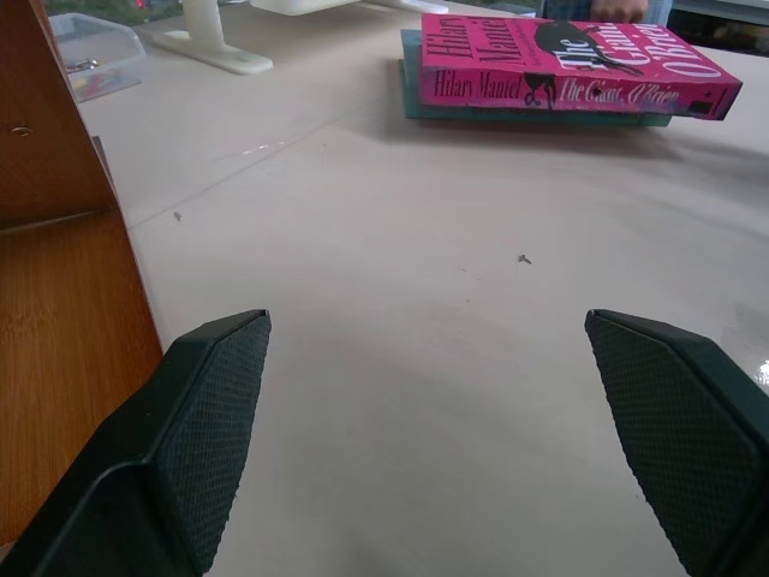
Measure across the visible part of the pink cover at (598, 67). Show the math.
Actual size ≈ 22.4 cm
Endpoints: (422, 58), (729, 74)
Size in the image = √((729 − 422)² + (74 − 58)²) = 307 px
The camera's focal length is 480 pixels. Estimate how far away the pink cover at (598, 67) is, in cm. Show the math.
Depth = focal length × actual size / size in the image = 480 × 22.4 / 307 = 35.0 cm
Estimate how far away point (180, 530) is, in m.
0.061
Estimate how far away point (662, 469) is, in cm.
7.4
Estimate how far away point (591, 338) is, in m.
0.103
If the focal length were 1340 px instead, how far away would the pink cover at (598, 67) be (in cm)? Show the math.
Depth = focal length × actual size / size in the image = 1340 × 22.4 / 307 = 97.8 cm
